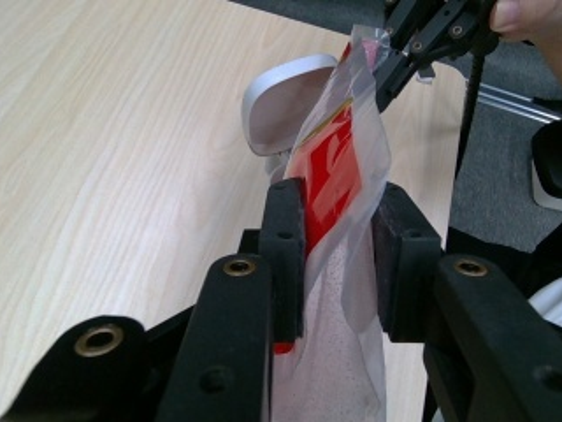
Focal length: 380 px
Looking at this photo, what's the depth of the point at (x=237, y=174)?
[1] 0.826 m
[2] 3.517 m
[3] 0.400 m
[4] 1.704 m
3

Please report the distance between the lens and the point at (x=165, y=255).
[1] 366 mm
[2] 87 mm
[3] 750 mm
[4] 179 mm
1

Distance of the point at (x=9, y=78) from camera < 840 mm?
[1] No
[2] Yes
2

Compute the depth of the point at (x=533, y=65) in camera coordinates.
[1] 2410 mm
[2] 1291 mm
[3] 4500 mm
2

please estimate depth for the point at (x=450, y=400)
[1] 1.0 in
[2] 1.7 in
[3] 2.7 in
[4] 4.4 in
3

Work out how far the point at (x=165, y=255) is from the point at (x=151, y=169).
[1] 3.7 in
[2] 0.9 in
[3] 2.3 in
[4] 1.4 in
1

